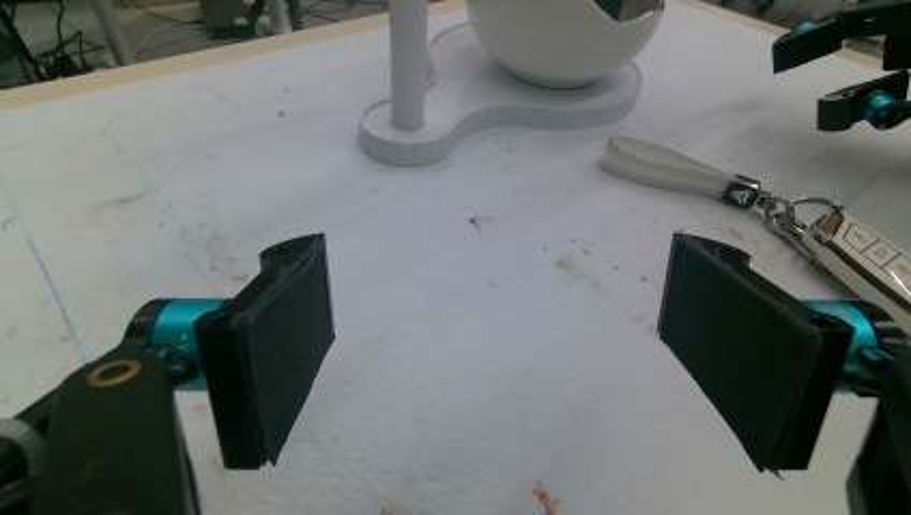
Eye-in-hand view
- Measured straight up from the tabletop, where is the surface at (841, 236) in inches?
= 0.8
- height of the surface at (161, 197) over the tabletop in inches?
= 0.0
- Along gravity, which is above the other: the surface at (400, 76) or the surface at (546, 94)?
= surface at (400, 76)
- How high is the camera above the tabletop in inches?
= 6.3
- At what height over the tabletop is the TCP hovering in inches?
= 3.0
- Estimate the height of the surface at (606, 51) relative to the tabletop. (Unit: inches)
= 2.1
